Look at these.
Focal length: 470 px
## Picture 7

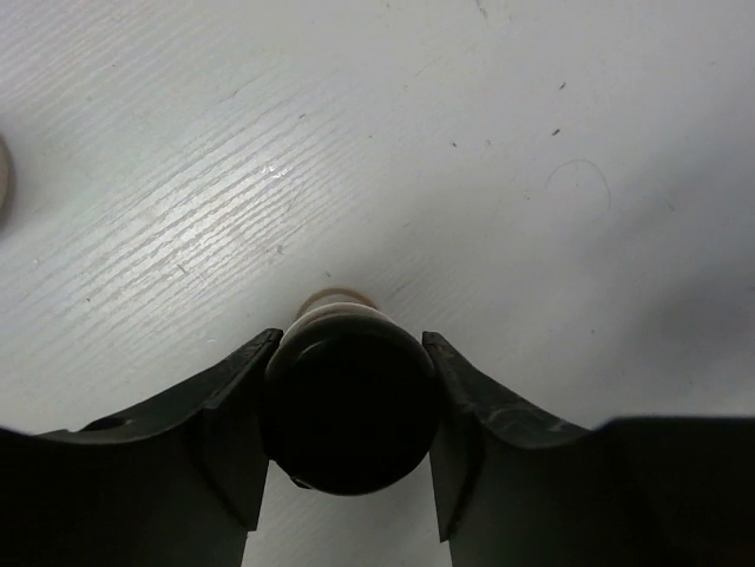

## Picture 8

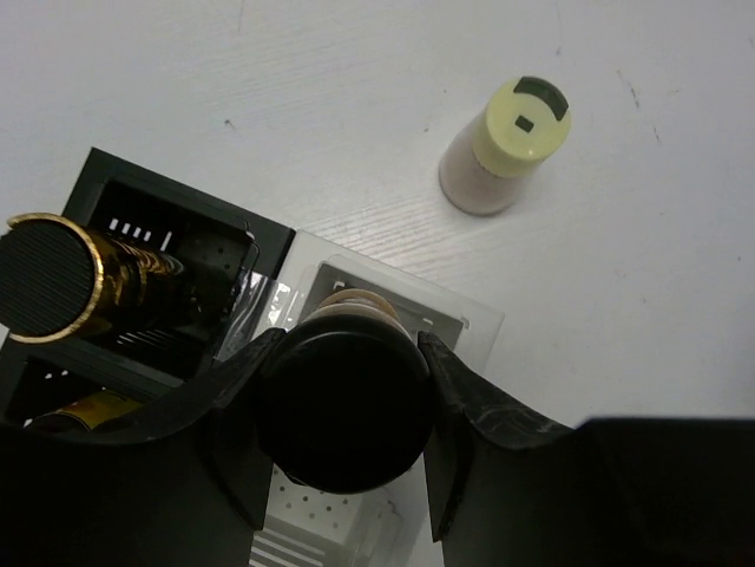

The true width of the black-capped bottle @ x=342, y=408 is 41mm.
